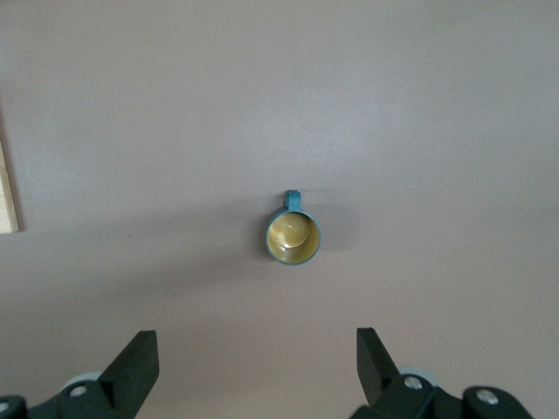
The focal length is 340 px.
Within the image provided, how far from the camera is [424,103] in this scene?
0.563m

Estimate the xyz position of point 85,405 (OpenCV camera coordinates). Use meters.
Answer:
(-0.057, 0.057, 0.097)

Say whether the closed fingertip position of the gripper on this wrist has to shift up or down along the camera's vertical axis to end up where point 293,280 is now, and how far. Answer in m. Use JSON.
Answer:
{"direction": "down", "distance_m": 0.063}

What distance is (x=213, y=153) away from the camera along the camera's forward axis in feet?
1.857

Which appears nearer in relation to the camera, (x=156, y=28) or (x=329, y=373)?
(x=156, y=28)

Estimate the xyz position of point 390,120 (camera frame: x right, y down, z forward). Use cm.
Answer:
(18.3, -15.1, 56.5)

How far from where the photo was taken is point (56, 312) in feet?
1.949

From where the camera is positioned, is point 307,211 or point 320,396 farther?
point 320,396

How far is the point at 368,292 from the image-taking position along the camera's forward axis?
23.70 inches

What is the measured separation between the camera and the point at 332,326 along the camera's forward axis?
0.609 m

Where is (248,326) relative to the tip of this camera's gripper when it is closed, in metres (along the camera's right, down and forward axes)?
(-0.049, 0.148, 0.441)

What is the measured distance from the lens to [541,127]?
22.50 inches

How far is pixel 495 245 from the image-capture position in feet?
1.955

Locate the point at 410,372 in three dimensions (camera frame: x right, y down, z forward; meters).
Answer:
(0.240, 0.300, 0.622)

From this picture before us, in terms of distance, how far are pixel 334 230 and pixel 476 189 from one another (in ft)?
0.839

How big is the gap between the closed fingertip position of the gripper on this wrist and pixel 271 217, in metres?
0.416

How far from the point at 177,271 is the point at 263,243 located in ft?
0.518

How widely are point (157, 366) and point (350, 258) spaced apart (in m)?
0.475

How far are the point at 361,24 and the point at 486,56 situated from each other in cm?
21.6

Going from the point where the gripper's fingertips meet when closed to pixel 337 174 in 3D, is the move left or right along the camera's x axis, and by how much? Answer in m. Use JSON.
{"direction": "right", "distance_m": 0.106}

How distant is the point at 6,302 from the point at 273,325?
472 millimetres

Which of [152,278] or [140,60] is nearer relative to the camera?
[140,60]

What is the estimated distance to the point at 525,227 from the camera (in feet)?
1.946

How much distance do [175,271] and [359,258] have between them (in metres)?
0.322

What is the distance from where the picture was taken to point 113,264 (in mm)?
586
